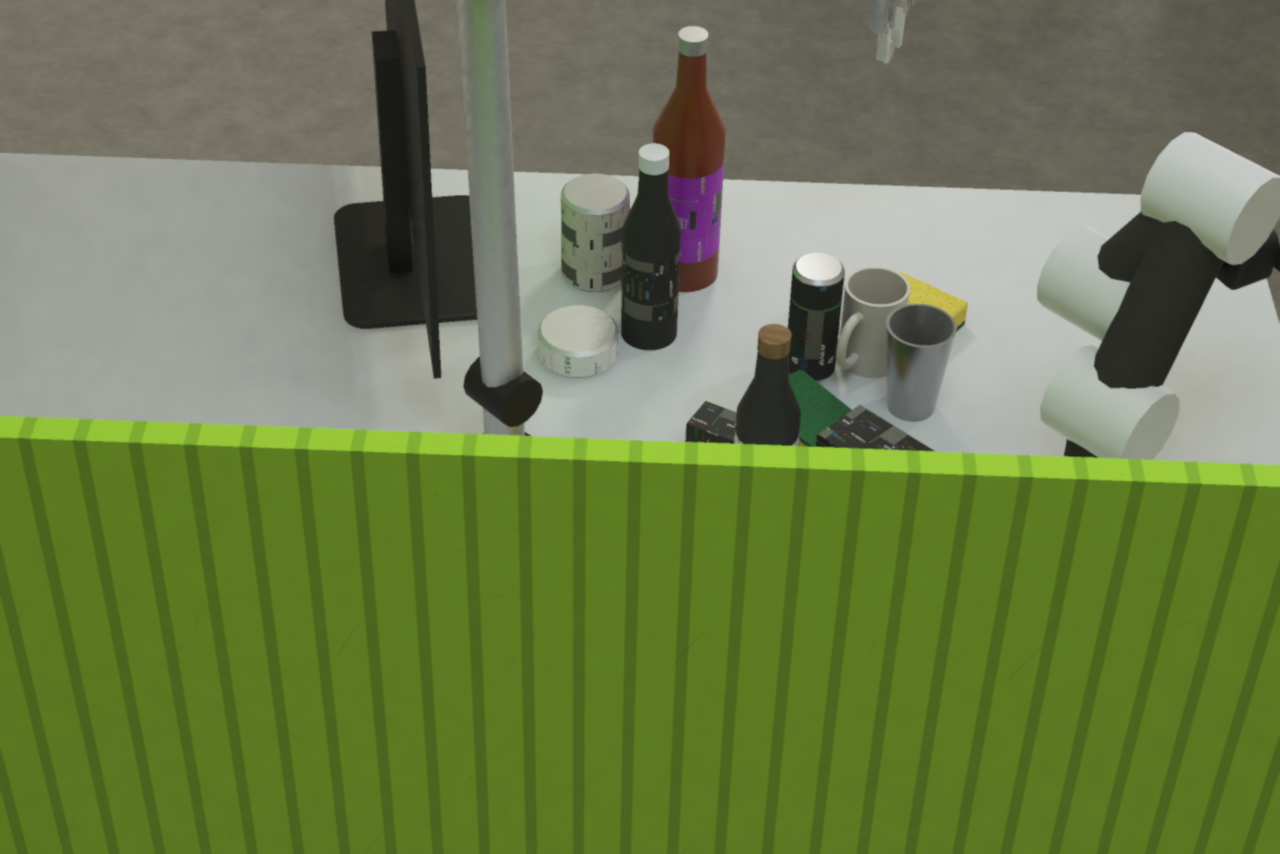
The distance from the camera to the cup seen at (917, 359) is 2.2 m.
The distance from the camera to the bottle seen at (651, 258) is 2.3 m.
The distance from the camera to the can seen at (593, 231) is 2.4 m.
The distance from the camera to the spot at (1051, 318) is 2.4 m.
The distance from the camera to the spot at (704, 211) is 2.4 m.
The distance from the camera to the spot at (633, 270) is 2.3 m.
